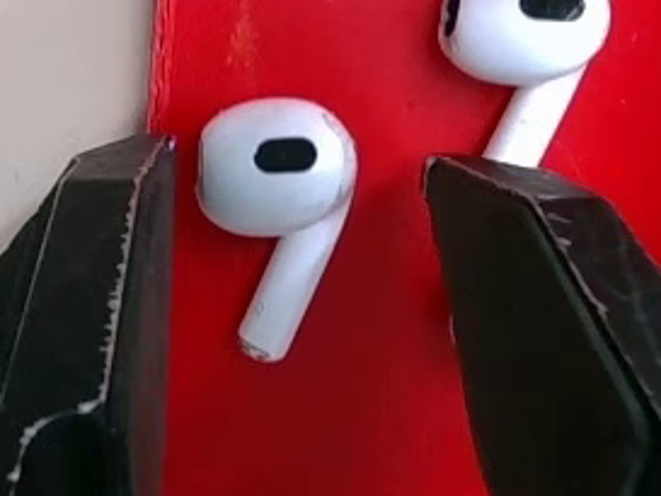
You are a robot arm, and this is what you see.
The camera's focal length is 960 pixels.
Q: How far away does pixel (330, 376) sit from the point where this was shot?
[1] 12.7 inches
[2] 7.8 inches
[3] 4.8 inches
A: [3]
Q: quick q: pixel (223, 356) under 10 inches from the cam?
[1] Yes
[2] No
A: [1]
Q: What's the straight distance from pixel (129, 310) over to pixel (223, 356)?
[1] 2.0 inches
[2] 8.1 inches
[3] 5.1 inches
[4] 3.2 inches
A: [1]
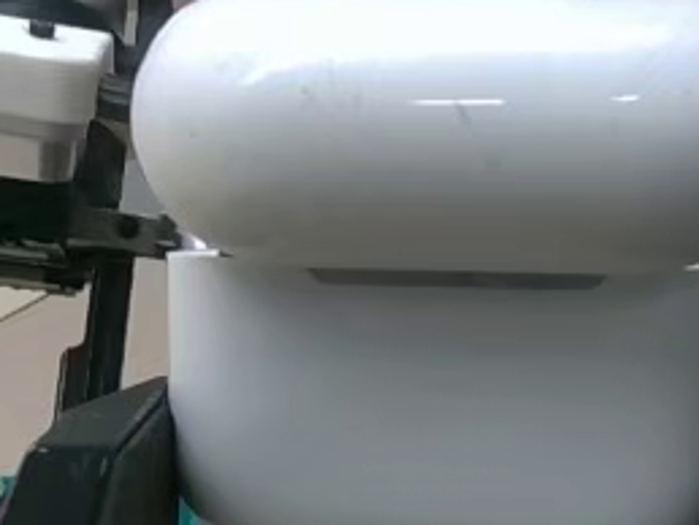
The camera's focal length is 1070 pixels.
Q: How far away does pixel (245, 280) sit from the point where this was shot?
[1] 3.4 inches
[2] 5.6 inches
A: [1]
Q: quick q: pixel (665, 382) under 2 inches from the cam?
[1] No
[2] Yes
A: [1]
Q: What's the straight distance from pixel (665, 382) over to pixel (451, 355)?
[1] 0.7 inches
[2] 1.3 inches
A: [1]
